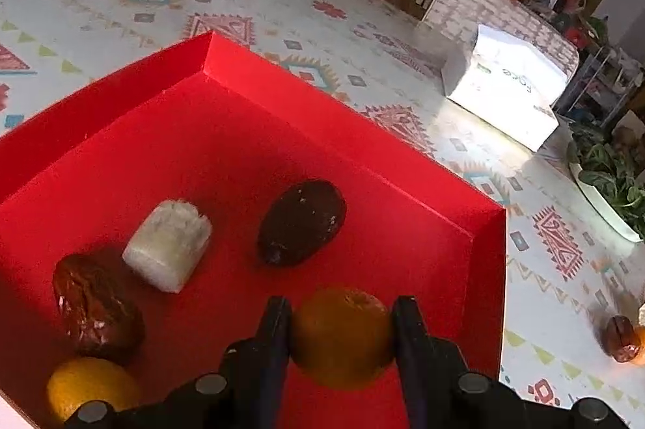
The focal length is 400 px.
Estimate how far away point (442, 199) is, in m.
0.258
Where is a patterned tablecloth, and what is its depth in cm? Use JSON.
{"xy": [19, 25], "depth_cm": 21.2}
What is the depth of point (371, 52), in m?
0.429
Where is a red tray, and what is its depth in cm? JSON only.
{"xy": [448, 259], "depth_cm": 24.0}
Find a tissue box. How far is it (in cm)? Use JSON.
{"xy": [507, 84], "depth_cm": 40.9}
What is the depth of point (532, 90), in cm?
42.8
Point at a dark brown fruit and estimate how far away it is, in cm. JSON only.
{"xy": [302, 221], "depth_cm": 17.7}
